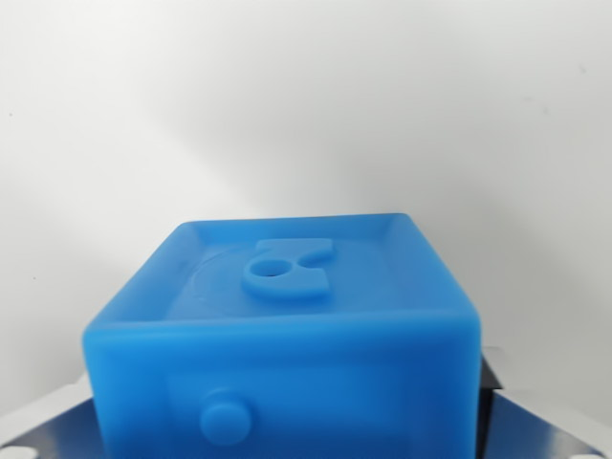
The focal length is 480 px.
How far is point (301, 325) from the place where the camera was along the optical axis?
6.9cm

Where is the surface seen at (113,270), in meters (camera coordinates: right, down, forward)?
(-0.047, 0.009, 0.114)

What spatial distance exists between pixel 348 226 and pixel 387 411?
0.147 feet

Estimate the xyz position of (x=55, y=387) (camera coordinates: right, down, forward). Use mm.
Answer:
(-65, 39, 123)

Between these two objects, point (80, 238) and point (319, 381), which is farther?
point (80, 238)

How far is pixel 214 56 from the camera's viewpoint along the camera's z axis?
10.1 centimetres

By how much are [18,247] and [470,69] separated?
108 mm

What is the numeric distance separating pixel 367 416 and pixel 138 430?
0.034 meters

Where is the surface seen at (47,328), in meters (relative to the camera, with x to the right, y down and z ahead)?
(-0.065, 0.024, 0.118)

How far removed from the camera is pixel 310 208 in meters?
0.110

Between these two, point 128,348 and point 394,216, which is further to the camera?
point 394,216

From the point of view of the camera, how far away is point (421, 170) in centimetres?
10.8

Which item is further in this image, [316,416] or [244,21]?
[244,21]

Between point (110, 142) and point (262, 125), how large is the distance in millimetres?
33

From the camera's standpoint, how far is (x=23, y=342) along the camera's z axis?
0.119 meters

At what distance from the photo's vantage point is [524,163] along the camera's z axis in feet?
0.354

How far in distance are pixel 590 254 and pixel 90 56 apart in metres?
0.119

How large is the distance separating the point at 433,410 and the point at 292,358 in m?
0.024

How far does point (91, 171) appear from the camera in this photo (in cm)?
10.7

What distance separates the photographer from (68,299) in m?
0.116

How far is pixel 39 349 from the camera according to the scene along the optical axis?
0.120m
